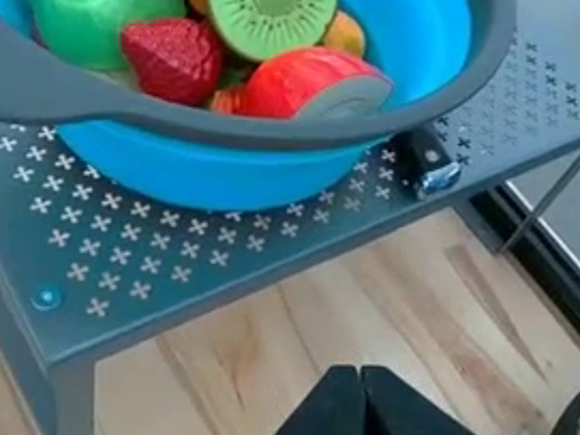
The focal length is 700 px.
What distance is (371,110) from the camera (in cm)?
25.0

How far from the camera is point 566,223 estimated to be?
70.45 inches

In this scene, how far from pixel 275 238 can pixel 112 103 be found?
0.344 ft

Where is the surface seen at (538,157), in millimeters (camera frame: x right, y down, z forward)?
(120, -29, 339)

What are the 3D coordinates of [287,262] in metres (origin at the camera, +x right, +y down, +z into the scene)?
(-0.001, 0.018, 0.268)

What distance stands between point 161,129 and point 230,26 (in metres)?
0.07

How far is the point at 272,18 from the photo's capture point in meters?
0.26

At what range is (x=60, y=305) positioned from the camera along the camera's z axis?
23.4cm

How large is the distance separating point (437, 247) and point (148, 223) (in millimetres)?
258

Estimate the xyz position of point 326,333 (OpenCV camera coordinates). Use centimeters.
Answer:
(2.2, 6.9, 41.0)

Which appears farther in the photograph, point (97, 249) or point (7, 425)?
point (7, 425)

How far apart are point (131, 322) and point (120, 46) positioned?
0.317ft

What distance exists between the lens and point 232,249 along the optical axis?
264 mm

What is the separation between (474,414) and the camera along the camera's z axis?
0.40 metres

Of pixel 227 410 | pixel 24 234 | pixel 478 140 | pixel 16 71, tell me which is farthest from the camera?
pixel 227 410

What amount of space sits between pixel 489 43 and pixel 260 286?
119 millimetres

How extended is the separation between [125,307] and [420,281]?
254mm

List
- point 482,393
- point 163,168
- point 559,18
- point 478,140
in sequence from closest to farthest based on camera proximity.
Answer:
point 163,168 → point 478,140 → point 482,393 → point 559,18

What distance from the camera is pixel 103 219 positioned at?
0.851ft

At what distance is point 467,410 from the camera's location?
0.40 meters

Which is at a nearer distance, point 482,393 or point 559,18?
point 482,393

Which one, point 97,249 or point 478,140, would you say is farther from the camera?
point 478,140

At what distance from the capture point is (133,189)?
253 mm
